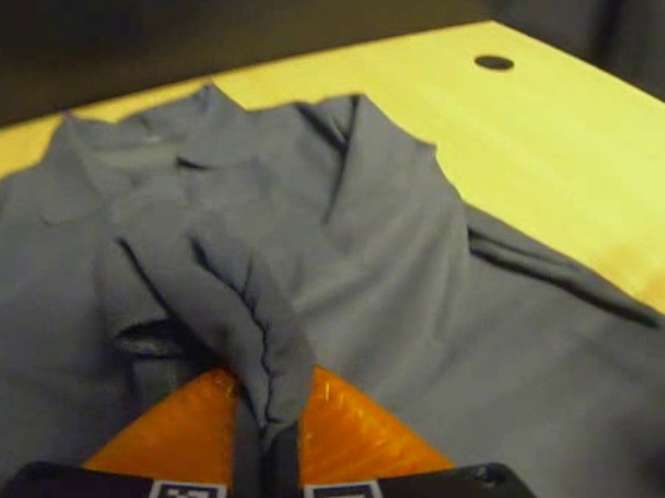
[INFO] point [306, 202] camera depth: 33.6 cm.
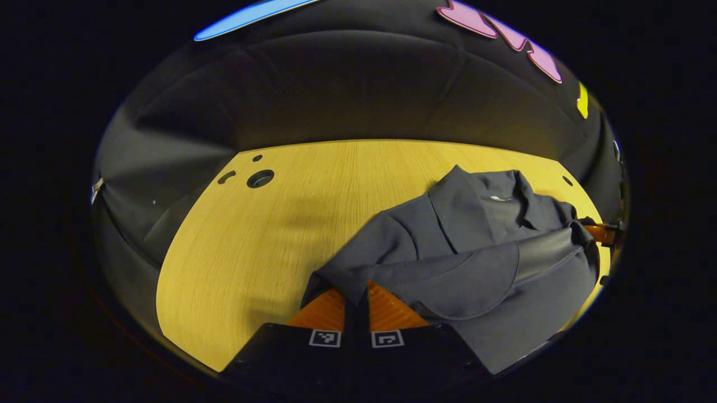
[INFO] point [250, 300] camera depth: 13.5 cm.
